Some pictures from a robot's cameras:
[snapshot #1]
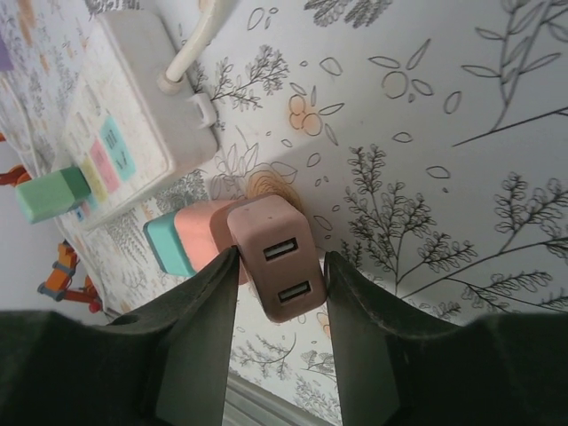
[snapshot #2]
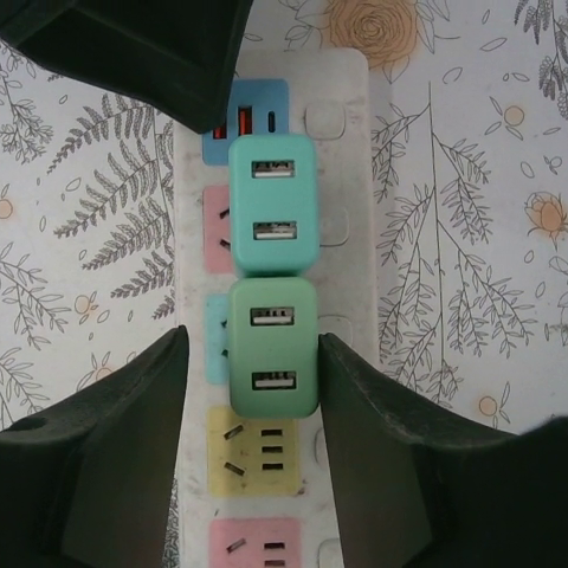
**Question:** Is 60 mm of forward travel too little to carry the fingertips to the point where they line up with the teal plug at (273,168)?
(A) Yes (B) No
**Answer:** (B)

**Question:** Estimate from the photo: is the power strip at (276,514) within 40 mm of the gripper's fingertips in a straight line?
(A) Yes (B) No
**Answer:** (B)

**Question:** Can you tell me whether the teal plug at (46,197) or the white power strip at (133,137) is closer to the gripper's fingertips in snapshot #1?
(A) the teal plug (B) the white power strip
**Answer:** (B)

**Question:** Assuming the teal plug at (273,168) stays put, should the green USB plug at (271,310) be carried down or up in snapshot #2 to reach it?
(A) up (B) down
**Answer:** (A)

